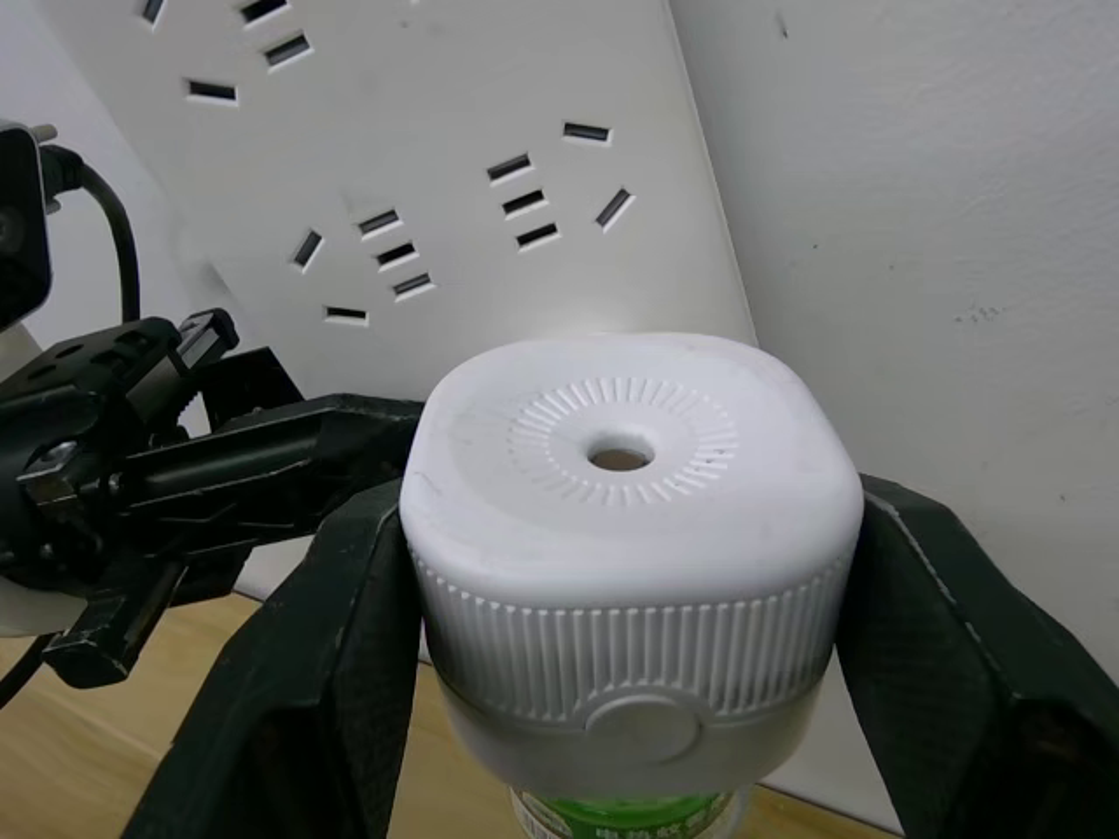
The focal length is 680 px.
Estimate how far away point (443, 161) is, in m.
0.11
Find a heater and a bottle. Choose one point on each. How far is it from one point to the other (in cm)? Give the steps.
Heater: at (630, 526), depth ~ 7.2 cm
Bottle: at (623, 815), depth ~ 9.2 cm
Gap across the image ~ 4.2 cm
Depth gap = 9.2 - 7.2 = 2.0 cm
Distance = sqrt(gap across the image**2 + depth gap**2) = sqrt(4.2**2 + 2.0**2) = 4.7 cm
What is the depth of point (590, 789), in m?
0.08
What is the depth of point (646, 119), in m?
0.10
